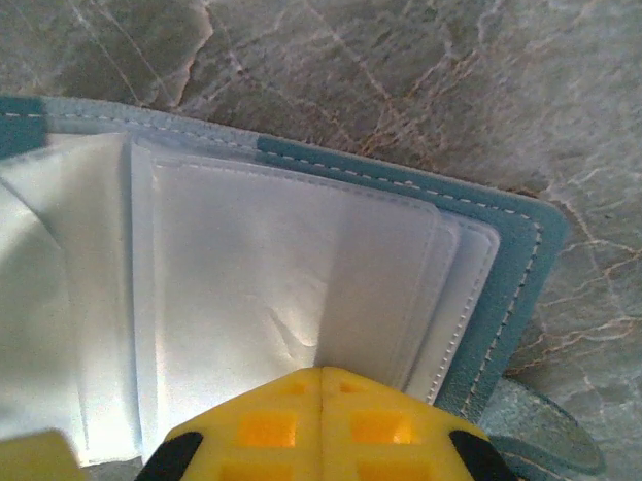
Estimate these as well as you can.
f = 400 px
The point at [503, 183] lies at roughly 3 inches from the camera.
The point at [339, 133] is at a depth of 3 inches.
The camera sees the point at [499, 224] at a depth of 3 inches.
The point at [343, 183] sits 3 inches from the camera.
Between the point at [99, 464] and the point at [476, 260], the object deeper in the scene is the point at [99, 464].
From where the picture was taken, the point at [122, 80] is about 3 inches away.
